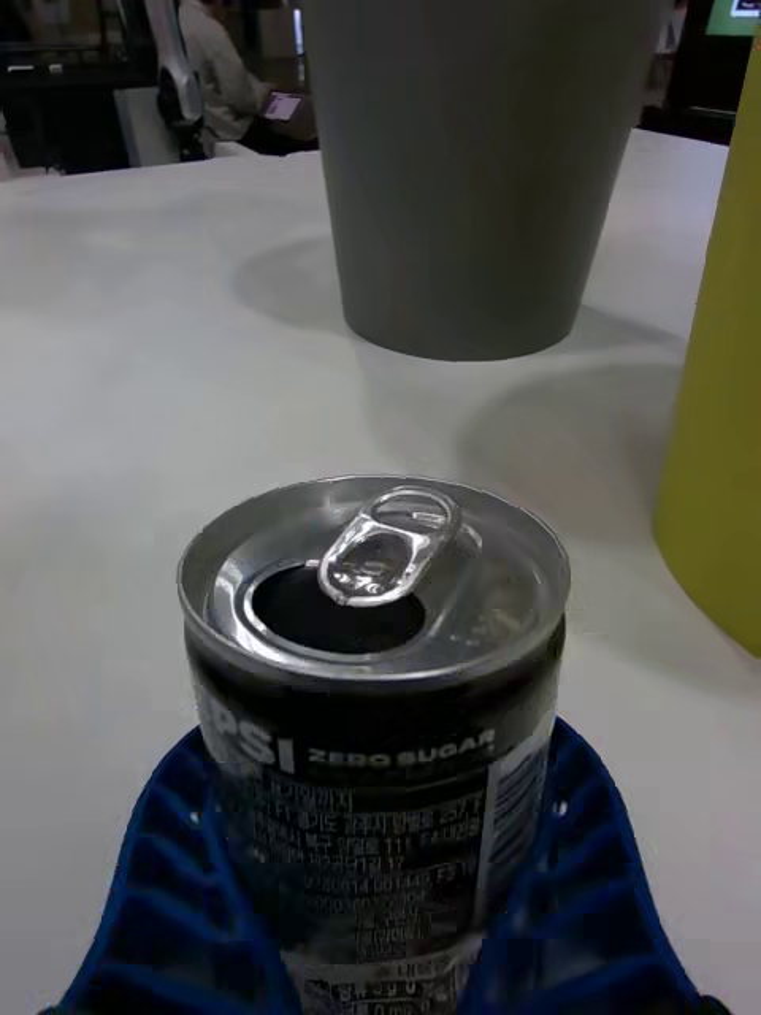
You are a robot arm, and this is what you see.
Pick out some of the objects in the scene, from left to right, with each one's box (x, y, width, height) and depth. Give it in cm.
1. gray cup: [304, 0, 360, 360]; 29.3 cm
2. yellow cup: [655, 32, 106, 625]; 20.6 cm

